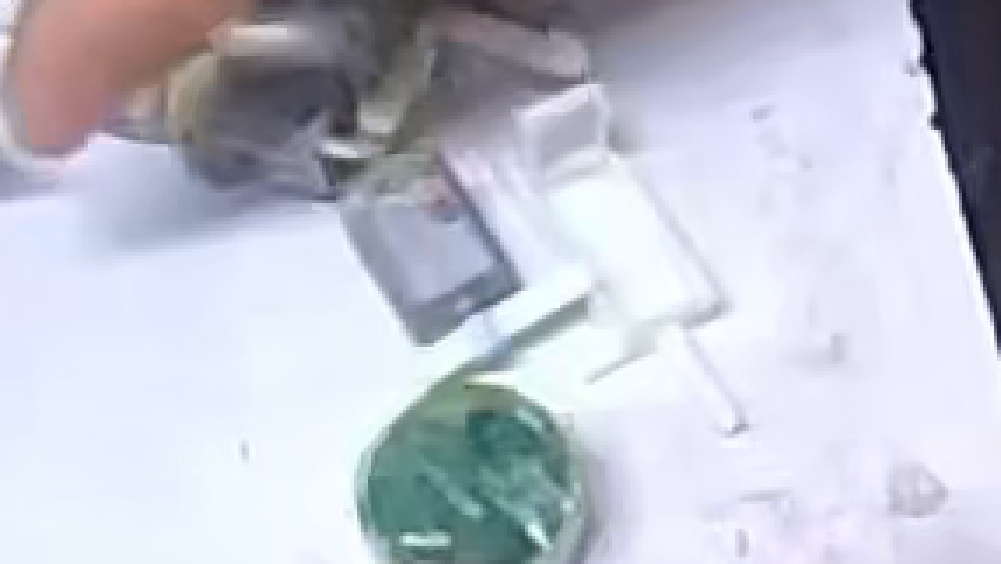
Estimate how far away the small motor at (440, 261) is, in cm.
31.9
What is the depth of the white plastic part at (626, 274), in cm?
32.4
